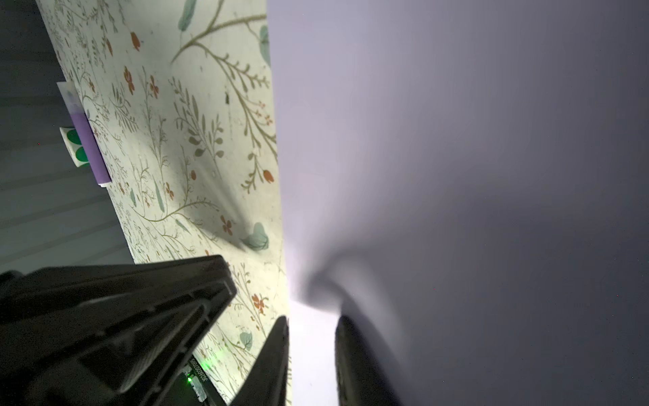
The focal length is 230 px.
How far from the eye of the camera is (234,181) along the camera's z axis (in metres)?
0.118

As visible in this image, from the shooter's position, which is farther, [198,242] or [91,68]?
[91,68]

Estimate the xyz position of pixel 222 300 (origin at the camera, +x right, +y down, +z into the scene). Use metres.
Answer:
(-0.043, 0.044, 0.107)

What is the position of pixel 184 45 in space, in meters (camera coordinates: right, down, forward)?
(-0.062, -0.068, 0.109)

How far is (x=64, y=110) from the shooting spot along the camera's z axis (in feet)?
1.235

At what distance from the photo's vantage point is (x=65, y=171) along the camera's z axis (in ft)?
1.316

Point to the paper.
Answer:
[456, 140]

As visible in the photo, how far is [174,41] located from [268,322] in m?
0.155

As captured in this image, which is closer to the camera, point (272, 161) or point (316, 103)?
point (316, 103)

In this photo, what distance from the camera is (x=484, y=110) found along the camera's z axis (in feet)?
0.155

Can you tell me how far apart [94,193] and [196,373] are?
1.213 ft

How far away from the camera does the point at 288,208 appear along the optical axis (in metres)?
0.097

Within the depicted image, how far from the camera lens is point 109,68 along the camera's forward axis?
0.189m

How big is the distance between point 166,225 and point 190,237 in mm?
57

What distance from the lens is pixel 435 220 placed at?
0.198 feet

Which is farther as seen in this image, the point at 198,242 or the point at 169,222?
the point at 169,222

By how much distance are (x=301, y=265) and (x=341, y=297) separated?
0.89 inches

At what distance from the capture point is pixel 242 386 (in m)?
0.062
